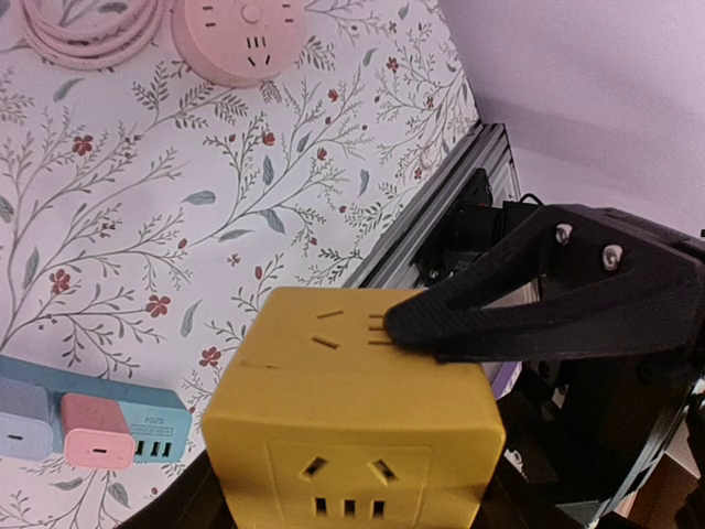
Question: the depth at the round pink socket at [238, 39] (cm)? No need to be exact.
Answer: I'd say 22 centimetres.

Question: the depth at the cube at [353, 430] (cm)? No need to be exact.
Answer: I'd say 6 centimetres.

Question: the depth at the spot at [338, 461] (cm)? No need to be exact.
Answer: I'd say 6 centimetres.

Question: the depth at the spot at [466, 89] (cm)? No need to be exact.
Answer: I'd say 48 centimetres.

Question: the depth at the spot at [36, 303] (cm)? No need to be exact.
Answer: I'd say 18 centimetres.

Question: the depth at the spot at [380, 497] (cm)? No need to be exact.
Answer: I'd say 7 centimetres.

